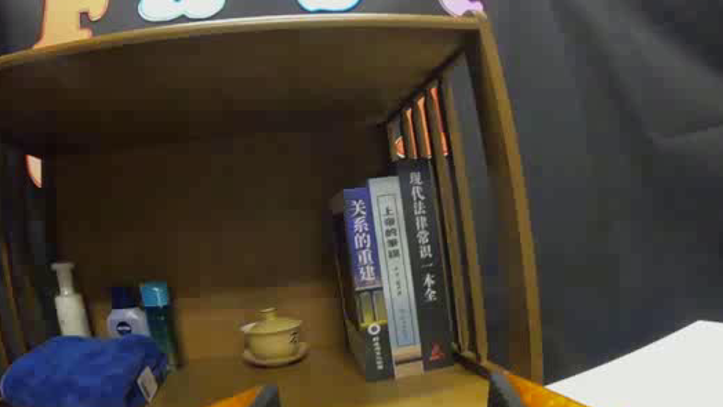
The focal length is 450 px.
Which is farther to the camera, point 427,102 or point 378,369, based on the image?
point 427,102

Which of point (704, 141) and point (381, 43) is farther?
point (704, 141)

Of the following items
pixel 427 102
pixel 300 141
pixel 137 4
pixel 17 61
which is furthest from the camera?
pixel 137 4

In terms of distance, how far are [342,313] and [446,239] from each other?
0.25 m

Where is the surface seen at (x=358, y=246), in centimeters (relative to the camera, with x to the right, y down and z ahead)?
(-0.4, 5.4, 49.2)

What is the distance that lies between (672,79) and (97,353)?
147.2 cm

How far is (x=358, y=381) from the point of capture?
491 millimetres

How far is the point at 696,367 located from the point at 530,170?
0.90 meters

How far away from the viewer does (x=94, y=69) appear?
34.6 centimetres

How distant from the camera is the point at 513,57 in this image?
4.642ft

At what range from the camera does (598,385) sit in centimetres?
60.4

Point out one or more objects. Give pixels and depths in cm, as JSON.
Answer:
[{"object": "white box", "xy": [702, 381], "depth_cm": 49.4}, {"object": "folded blue towel", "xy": [86, 375], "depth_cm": 39.9}, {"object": "lidded tea cup", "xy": [272, 337], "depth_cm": 57.0}]

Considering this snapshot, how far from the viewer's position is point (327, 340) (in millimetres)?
690

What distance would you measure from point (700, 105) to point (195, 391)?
1328 mm

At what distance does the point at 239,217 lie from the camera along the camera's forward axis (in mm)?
684

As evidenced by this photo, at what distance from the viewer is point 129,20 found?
1181 millimetres

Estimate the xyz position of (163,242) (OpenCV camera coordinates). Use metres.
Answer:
(-0.308, 0.068, 0.653)

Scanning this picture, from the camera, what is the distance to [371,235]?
49.7cm
